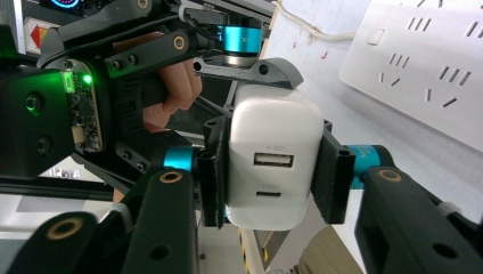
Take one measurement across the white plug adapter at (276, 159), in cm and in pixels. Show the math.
True size ≈ 3.1 cm
Edges: (229, 153), (314, 165)
Apparent size = sqrt((314 - 229)^2 + (165 - 153)^2) = 86 px
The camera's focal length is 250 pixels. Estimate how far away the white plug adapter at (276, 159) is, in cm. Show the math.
Distance = focal length * true size / apparent size = 250 * 3.1 / 86 = 9.0 cm
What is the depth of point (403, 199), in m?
0.063
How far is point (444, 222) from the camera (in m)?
0.055
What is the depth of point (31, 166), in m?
0.109
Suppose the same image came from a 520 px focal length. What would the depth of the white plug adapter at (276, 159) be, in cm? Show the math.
Distance = focal length * true size / apparent size = 520 * 3.1 / 86 = 18.7 cm
